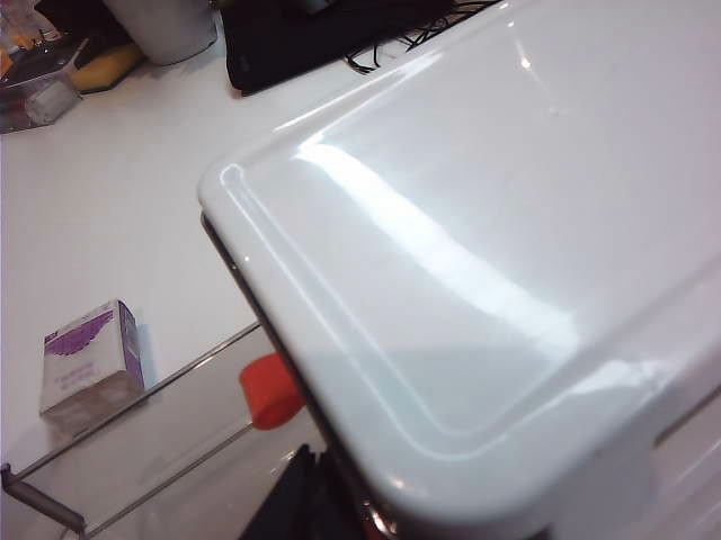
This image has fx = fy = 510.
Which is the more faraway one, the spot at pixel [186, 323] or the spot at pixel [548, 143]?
spot at pixel [186, 323]
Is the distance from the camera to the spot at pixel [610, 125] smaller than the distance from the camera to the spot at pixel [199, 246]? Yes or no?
yes
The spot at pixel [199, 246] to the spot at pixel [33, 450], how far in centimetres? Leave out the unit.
17.9
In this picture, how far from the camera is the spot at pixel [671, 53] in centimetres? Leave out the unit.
13.3
